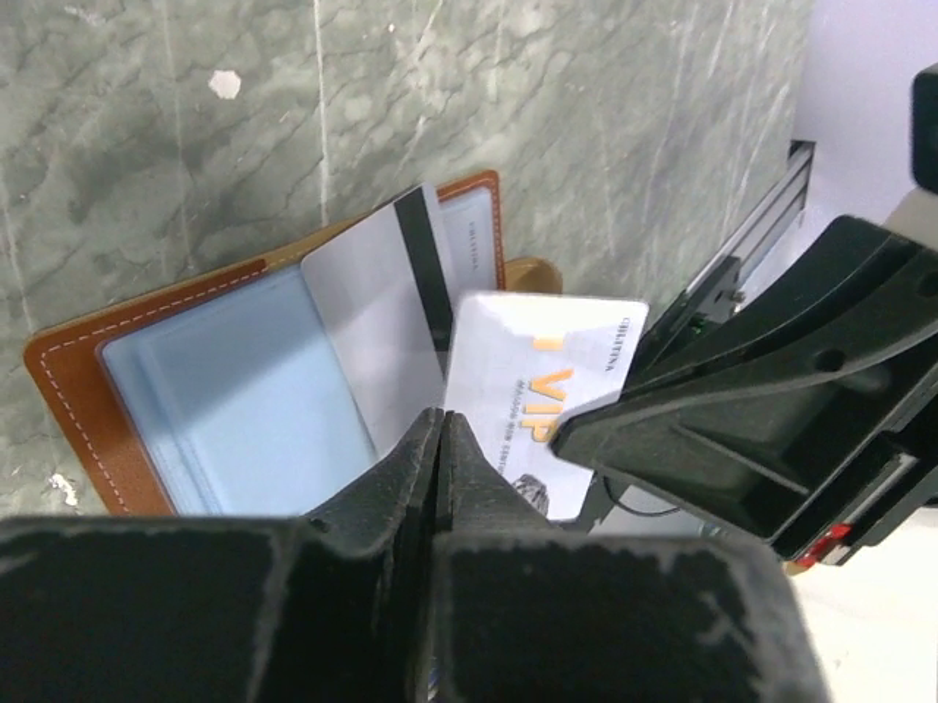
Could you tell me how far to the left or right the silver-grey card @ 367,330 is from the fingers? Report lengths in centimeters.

Best guess: 3.3 cm to the left.

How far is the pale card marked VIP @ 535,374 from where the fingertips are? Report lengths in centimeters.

It's 2.6 cm.

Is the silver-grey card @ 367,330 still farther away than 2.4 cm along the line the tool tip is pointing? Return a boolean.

True

